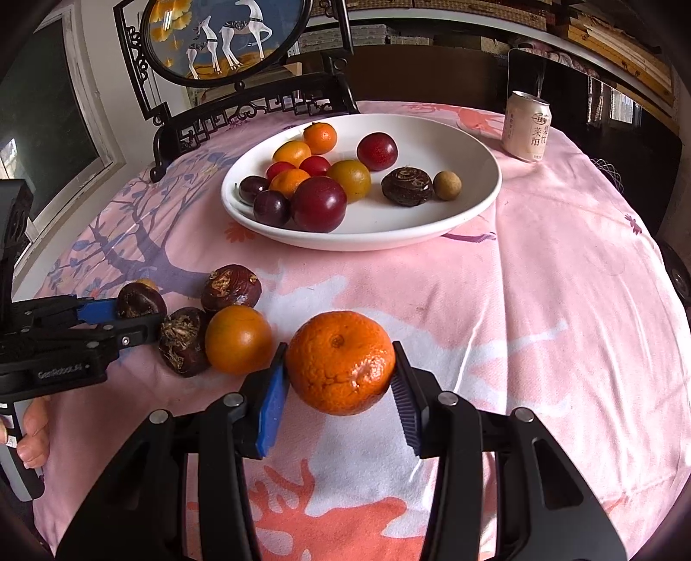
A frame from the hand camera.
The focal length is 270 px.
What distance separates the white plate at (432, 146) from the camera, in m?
around 0.259 m

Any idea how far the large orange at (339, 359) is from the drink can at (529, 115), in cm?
around 34.6 cm

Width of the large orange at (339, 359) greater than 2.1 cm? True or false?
true

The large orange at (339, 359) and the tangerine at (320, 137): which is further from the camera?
the tangerine

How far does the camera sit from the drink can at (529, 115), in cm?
around 21.5 cm

